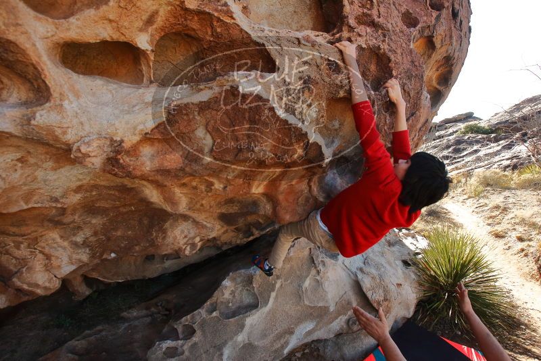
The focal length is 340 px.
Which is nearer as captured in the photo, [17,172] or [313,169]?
[17,172]

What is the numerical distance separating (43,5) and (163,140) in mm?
863

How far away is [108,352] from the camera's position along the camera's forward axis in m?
2.82

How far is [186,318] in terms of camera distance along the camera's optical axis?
2732 millimetres

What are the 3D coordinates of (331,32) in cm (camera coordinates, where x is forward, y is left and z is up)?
(233, -42, 102)

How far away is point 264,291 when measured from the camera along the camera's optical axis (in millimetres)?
2914

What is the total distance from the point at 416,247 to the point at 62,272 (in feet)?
14.6

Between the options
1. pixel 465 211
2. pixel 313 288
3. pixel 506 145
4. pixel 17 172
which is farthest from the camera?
pixel 506 145

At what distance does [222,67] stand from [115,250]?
5.67ft

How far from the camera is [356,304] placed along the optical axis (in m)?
3.32

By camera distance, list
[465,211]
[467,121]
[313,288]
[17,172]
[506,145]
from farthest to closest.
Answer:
1. [467,121]
2. [506,145]
3. [465,211]
4. [313,288]
5. [17,172]

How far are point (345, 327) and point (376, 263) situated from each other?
0.77 meters

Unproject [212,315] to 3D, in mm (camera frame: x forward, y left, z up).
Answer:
(2752, 477, -1099)

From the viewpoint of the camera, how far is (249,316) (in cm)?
279

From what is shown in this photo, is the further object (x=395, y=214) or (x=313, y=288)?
(x=313, y=288)

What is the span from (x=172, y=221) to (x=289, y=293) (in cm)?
121

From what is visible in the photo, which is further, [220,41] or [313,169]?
[313,169]

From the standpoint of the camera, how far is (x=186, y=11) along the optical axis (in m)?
1.86

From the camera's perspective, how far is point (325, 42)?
7.34 feet

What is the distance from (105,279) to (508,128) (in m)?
14.6

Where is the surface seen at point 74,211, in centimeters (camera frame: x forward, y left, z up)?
(238, 139, -22)

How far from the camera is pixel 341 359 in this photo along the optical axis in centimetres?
340

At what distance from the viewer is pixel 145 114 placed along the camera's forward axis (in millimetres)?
1900
